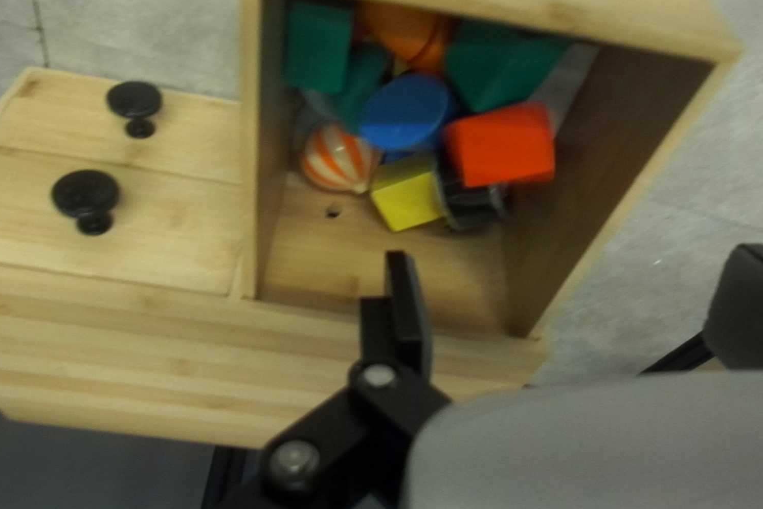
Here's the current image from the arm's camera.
1. In this image, which is closer: the red block at column 498, row 141 or the yellow block at column 402, row 187? Use a full sentence.
The red block at column 498, row 141 and the yellow block at column 402, row 187 differ in depth, and the closer of them is the red block.
2. With the gripper opened to 2 inches, will the black knob at column 85, row 191 fit between the fingers?
Yes.
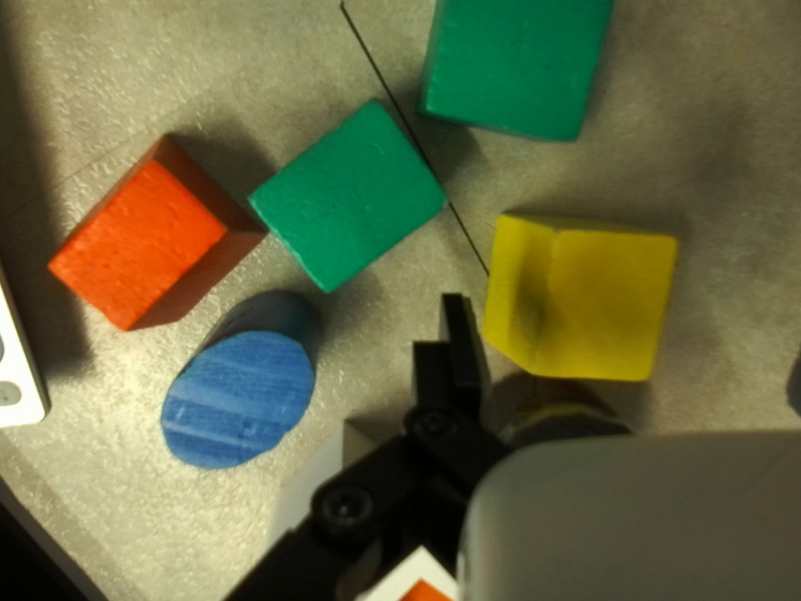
3. With the gripper opened to 0.71 inches, will the blue round block at column 240, row 391 fit between the fingers?
No.
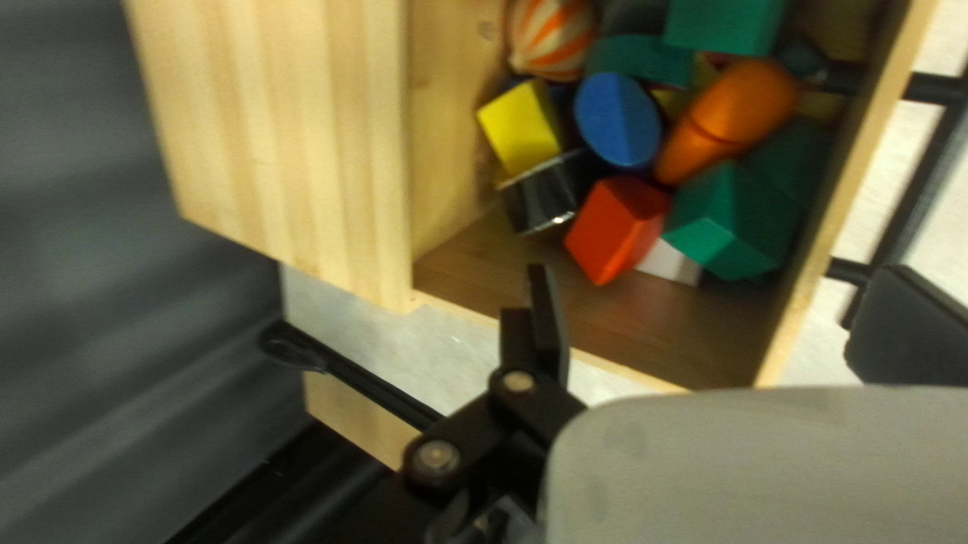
4. With the gripper opened to 1 inch, will the red block at column 616, row 229 fit between the fingers?
No.
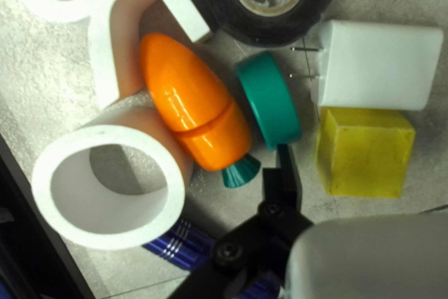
5. With the gripper opened to 0.6 inches, will the orange toy fit between the fingers?
No.
